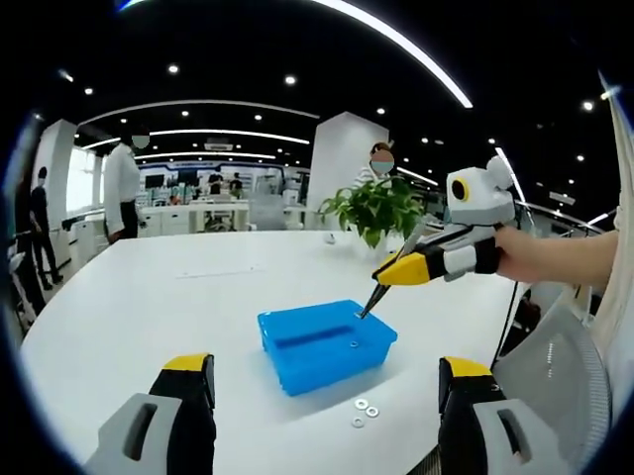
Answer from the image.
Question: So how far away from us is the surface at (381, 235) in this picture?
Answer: 0.743 meters, roughly.

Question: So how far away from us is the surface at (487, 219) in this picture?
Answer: 0.165 meters, roughly.

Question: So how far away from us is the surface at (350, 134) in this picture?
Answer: 2.868 meters, roughly.

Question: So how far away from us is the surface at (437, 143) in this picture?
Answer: 3.491 meters, roughly.

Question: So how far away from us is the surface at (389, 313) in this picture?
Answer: 0.432 meters, roughly.

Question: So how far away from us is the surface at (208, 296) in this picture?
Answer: 0.396 meters, roughly.

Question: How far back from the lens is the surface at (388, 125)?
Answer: About 3.294 meters from the camera.

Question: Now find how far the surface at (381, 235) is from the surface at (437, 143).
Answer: Roughly 4.149 meters in a straight line.

